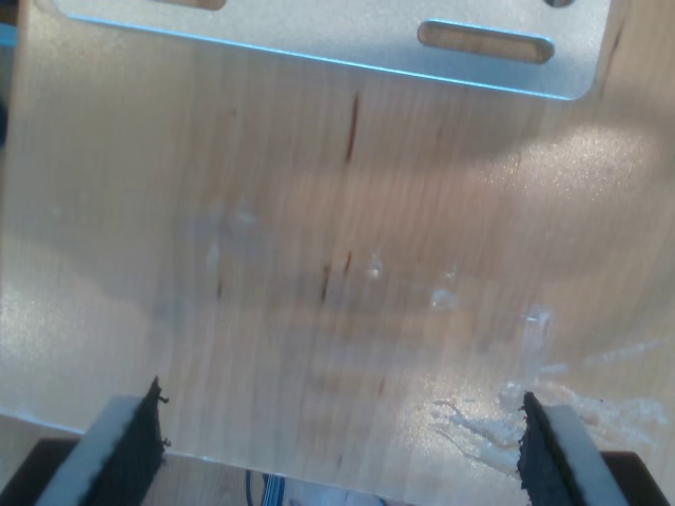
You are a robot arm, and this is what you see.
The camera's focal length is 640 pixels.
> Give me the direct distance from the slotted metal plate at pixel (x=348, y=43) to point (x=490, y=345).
approx. 7.9 centimeters
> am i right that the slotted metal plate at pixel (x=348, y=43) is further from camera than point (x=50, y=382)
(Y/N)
N
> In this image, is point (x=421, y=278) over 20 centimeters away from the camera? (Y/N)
N
